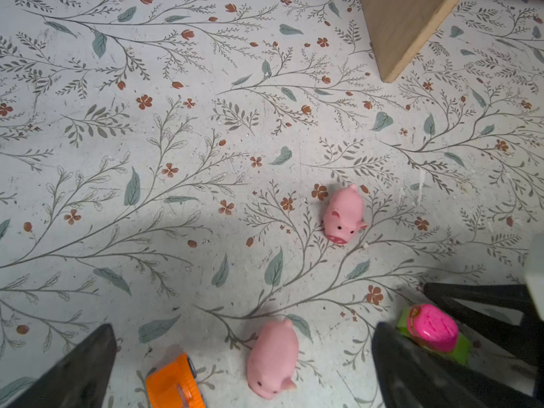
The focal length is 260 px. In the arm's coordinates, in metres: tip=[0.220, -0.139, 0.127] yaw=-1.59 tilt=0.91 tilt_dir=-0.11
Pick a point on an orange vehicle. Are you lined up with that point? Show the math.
Orange vehicle: pixel (175, 397)
Going straight down, the gripper lands at: (223, 330)
Gap right in the picture ~ -0.029 m
Gap up in the picture ~ -0.032 m
Picture right, in the arm's axes = (cos(yaw), sin(yaw)) = (cos(-1.59), sin(-1.59)) = (-0.019, -1.000)
Picture up, in the arm's axes = (-sin(yaw), cos(yaw)) = (1.000, -0.019)
Move = gap right * picture right + gap up * picture up = -0.029 * (-0.019, -1.000) + (-0.032) * (1.000, -0.019) = (-0.031, 0.030) m
Goal = tip + move = (0.220, -0.139) + (-0.031, 0.030) = (0.189, -0.109) m
Length of the move = sqrt((-0.031)**2 + 0.030**2) = 0.043 m
Lined up (within 0.02 m)? 0.043 >= 0.02, so no
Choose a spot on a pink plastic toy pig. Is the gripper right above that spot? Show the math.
Pink plastic toy pig: pixel (272, 359)
Going straight down, the gripper lands at: (223, 330)
Gap right in the picture ~ 0.031 m
Gap up in the picture ~ -0.016 m
Picture right, in the arm's axes = (cos(yaw), sin(yaw)) = (cos(-1.59), sin(-1.59)) = (-0.019, -1.000)
Picture up, in the arm's axes = (-sin(yaw), cos(yaw)) = (1.000, -0.019)
Move = gap right * picture right + gap up * picture up = 0.031 * (-0.019, -1.000) + (-0.016) * (1.000, -0.019) = (-0.017, -0.031) m
Goal = tip + move = (0.220, -0.139) + (-0.017, -0.031) = (0.203, -0.170) m
Length of the move = sqrt((-0.017)**2 + (-0.031)**2) = 0.035 m
Lined up (within 0.02 m)? 0.035 >= 0.02, so no
